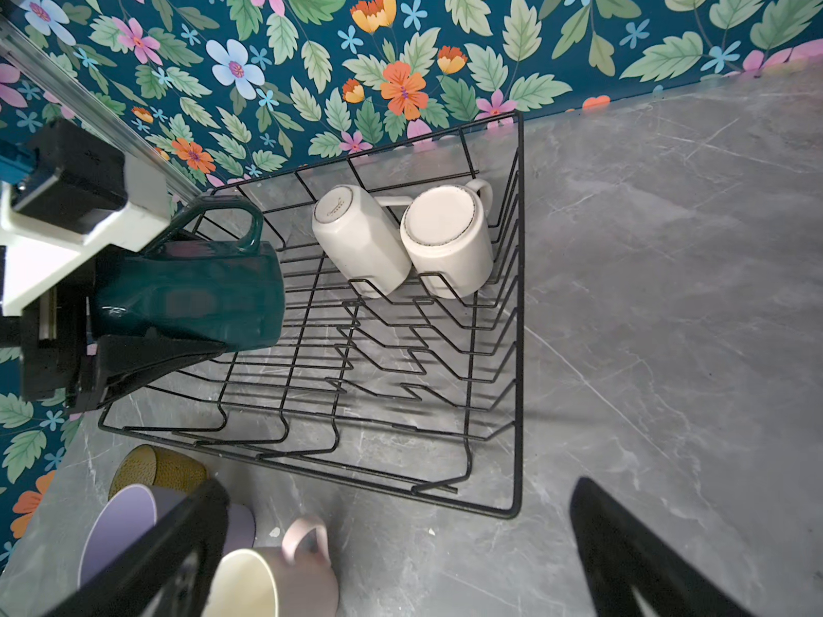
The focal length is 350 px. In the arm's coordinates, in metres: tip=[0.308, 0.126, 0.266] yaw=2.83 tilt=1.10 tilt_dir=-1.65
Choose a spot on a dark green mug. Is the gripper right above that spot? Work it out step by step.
Dark green mug: at (198, 291)
Going straight down, the gripper lands at: (517, 530)
Gap right in the picture ≈ -0.134 m
Gap up in the picture ≈ 0.109 m
Picture right, in the arm's axes = (cos(yaw), sin(yaw)) = (cos(2.83), sin(2.83)) = (-0.952, 0.307)
Picture up, in the arm's axes = (-sin(yaw), cos(yaw)) = (-0.307, -0.952)
Move = gap right × picture right + gap up × picture up = -0.134 × (-0.952, 0.307) + 0.109 × (-0.307, -0.952) = (0.094, -0.145) m
Target = tip + move = (0.308, 0.126) + (0.094, -0.145) = (0.402, -0.019) m
Distance to move = √(0.094² + (-0.145)²) = 0.173 m
Lined up (within 0.02 m)? 0.173 ≥ 0.02, so no
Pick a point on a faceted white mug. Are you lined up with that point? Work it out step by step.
Faceted white mug: at (360, 242)
Going straight down, the gripper lands at: (517, 530)
Gap right in the picture ≈ -0.091 m
Gap up in the picture ≈ 0.227 m
Picture right, in the arm's axes = (cos(yaw), sin(yaw)) = (cos(2.83), sin(2.83)) = (-0.952, 0.307)
Picture up, in the arm's axes = (-sin(yaw), cos(yaw)) = (-0.307, -0.952)
Move = gap right × picture right + gap up × picture up = -0.091 × (-0.952, 0.307) + 0.227 × (-0.307, -0.952) = (0.017, -0.244) m
Target = tip + move = (0.308, 0.126) + (0.017, -0.244) = (0.325, -0.118) m
Distance to move = √(0.017² + (-0.244)²) = 0.245 m
Lined up (within 0.02 m)? 0.245 ≥ 0.02, so no
